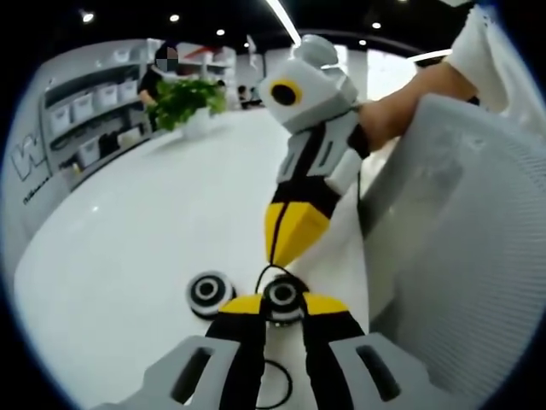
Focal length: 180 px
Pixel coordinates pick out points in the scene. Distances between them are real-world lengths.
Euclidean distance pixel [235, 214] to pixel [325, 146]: 16 centimetres
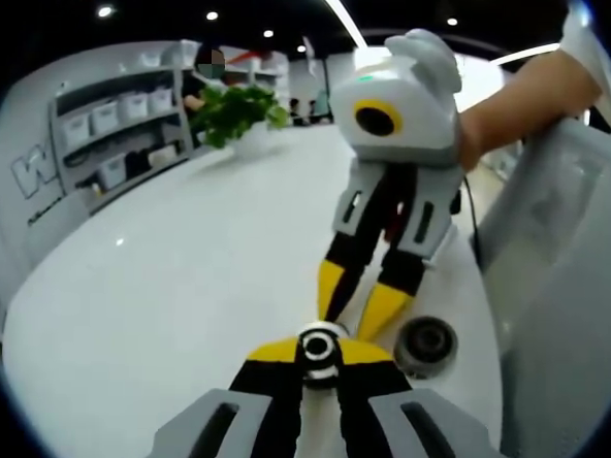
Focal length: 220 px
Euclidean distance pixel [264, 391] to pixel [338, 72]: 527 centimetres
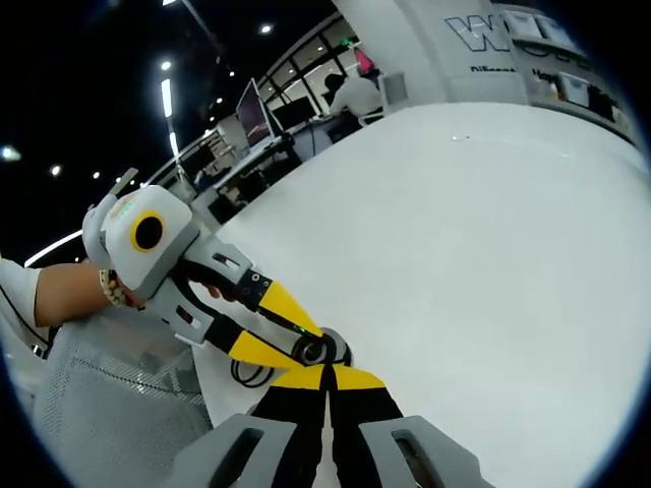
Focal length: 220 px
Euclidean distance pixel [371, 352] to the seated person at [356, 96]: 197 centimetres
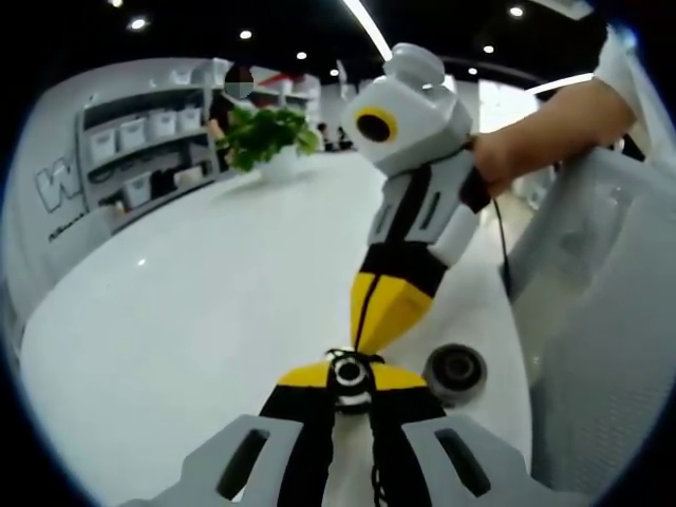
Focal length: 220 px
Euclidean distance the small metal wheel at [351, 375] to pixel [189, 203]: 92 centimetres
